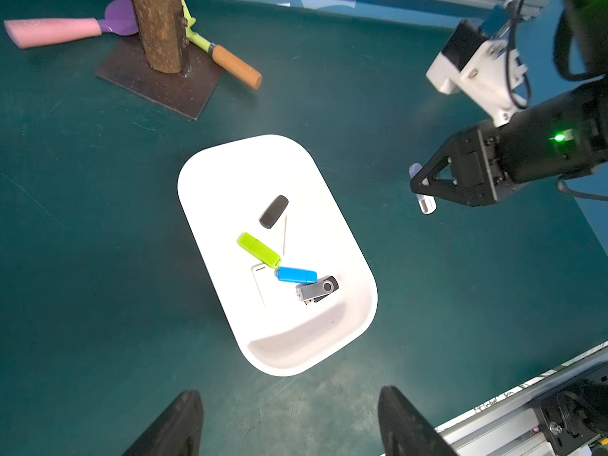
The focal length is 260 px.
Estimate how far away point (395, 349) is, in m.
0.331
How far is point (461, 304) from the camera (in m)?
0.378
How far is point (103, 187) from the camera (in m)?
0.298
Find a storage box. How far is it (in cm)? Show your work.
Pixel: (184, 189)
Edges: (235, 141), (325, 358)
Size in pixels = √((325 - 235)² + (358 - 141)²) = 235 px
Actual size ≈ 23.5 cm
Depth = focal length · actual size / size in pixels = 260 · 23.5 / 235 = 26.0 cm
